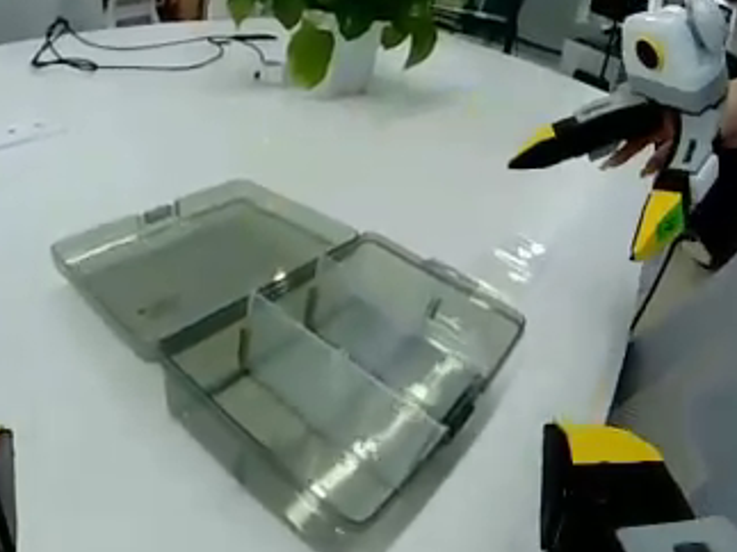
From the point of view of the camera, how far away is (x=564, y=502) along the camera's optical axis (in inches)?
3.29

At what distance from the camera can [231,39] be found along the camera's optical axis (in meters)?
0.94

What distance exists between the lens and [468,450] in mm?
241

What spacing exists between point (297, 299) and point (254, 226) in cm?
7.8

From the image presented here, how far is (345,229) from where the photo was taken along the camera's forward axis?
31.2cm

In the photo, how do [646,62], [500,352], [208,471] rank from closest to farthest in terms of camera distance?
[208,471], [500,352], [646,62]

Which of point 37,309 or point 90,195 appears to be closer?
point 37,309

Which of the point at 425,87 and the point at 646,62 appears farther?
the point at 425,87

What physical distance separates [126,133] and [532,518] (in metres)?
0.50

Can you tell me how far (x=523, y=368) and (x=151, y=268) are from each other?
0.784ft

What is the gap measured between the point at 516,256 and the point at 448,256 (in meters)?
0.07

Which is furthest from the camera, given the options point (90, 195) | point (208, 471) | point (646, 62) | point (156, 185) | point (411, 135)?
point (411, 135)

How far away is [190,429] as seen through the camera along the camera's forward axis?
210mm

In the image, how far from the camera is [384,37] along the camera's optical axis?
2.324 feet

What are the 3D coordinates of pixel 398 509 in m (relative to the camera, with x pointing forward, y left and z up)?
(0.204, -0.018, -0.108)

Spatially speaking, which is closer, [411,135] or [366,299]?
[366,299]

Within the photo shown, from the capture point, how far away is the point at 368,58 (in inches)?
27.77

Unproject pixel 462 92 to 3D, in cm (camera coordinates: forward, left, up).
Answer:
(92.2, -20.2, 36.5)

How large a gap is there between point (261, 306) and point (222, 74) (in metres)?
0.62

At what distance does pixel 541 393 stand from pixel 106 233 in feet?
0.95

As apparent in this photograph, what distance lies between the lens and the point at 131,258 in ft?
0.85

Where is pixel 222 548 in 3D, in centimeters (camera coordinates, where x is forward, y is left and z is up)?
(16.8, 5.3, -11.4)

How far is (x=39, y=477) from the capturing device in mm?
162
